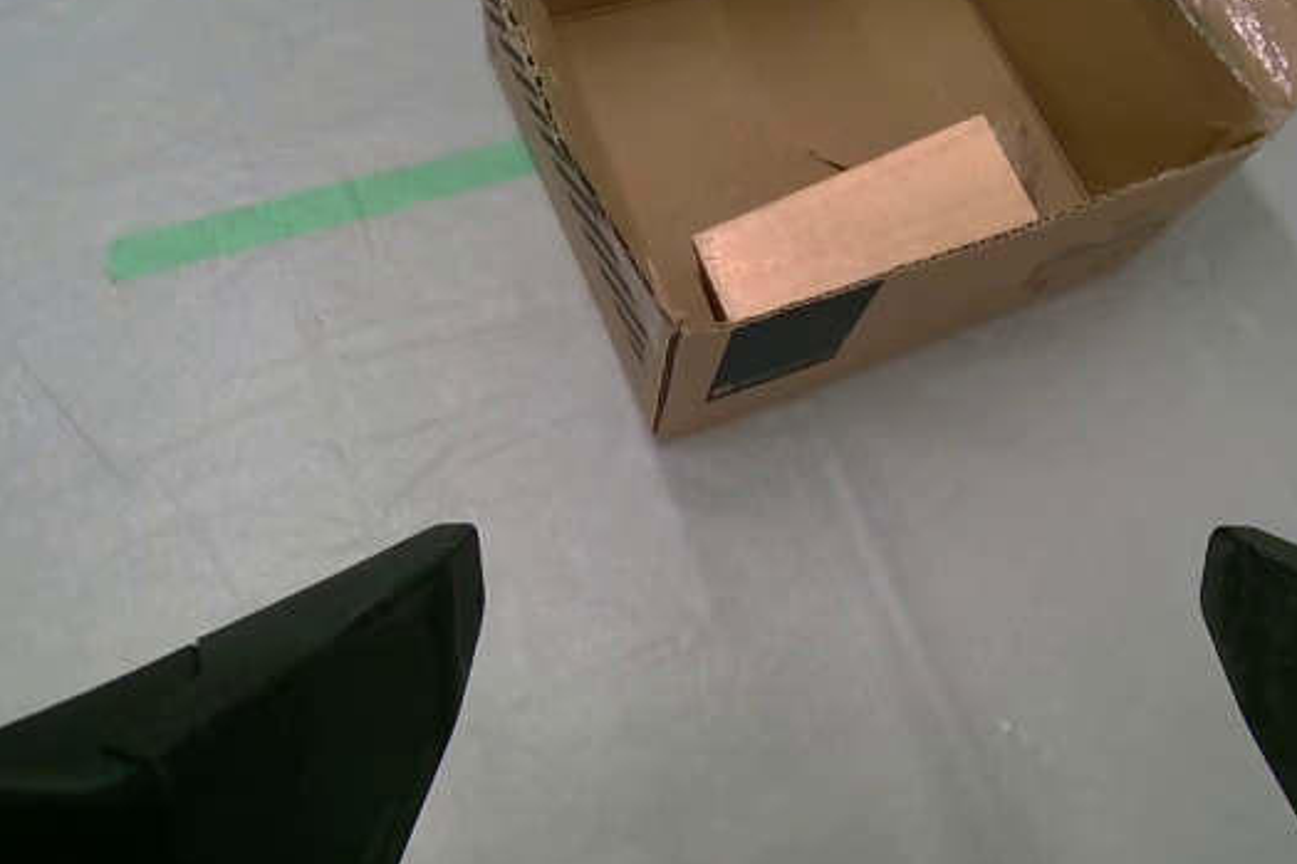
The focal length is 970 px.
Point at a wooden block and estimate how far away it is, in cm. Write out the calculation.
Location: (941, 194)
Endpoints: (709, 278), (1011, 167)
Span in pixels = √((1011 − 709)² + (278 − 167)²) = 322 px
Physical span ≈ 12.2 cm
Distance from the camera = focal length × physical span / span in pixels = 970 × 12.2 / 322 = 36.8 cm
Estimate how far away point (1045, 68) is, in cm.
44.0
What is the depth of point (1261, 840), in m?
0.363
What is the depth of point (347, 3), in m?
0.426
